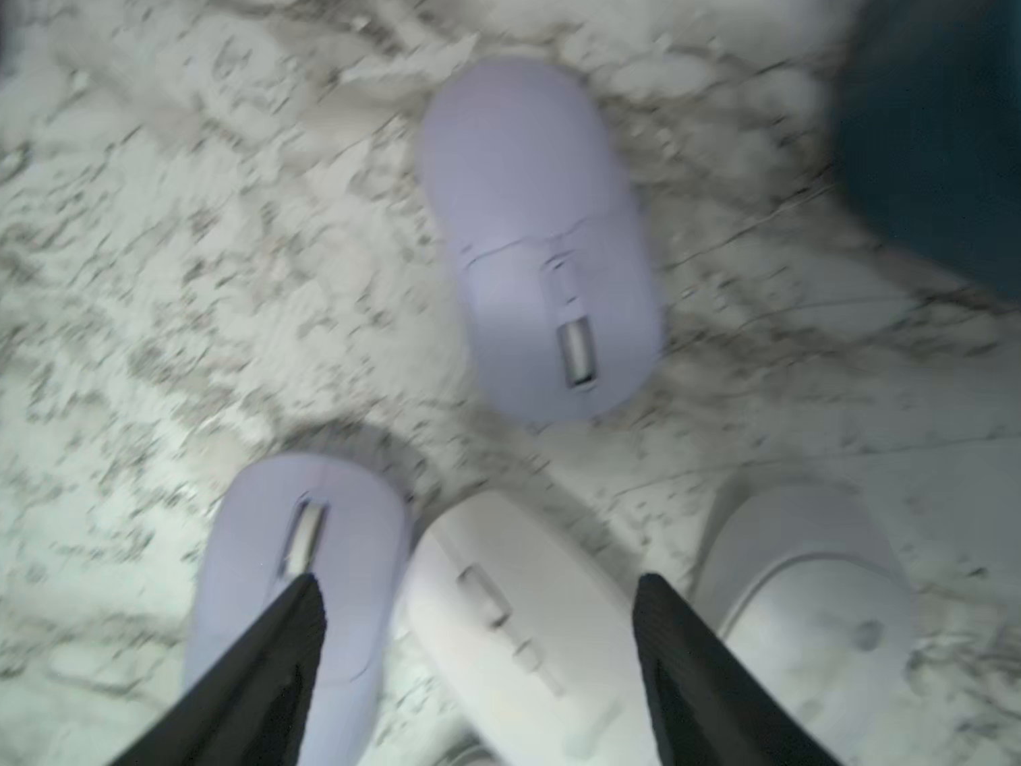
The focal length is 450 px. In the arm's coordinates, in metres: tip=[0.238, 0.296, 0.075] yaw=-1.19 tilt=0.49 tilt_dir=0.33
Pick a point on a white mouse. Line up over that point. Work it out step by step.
White mouse: at (511, 630)
Going straight down, the gripper lands at: (484, 531)
Gap right in the image ≈ 0.008 m
Gap up in the image ≈ -0.025 m
Image right, in the arm's axes = (cos(yaw), sin(yaw)) = (cos(-1.19), sin(-1.19)) = (0.372, -0.928)
Image up, in the arm's axes = (-sin(yaw), cos(yaw)) = (0.928, 0.372)
Move = gap right · image right + gap up · image up = 0.008 · (0.372, -0.928) + (-0.025) · (0.928, 0.372) = (-0.020, -0.017) m
Goal = tip + move = (0.238, 0.296) + (-0.020, -0.017) = (0.218, 0.279) m
Distance to move = √((-0.020)² + (-0.017)²) = 0.026 m
Lined up before moving (within 0.02 m)? 0.026 ≥ 0.02, so no
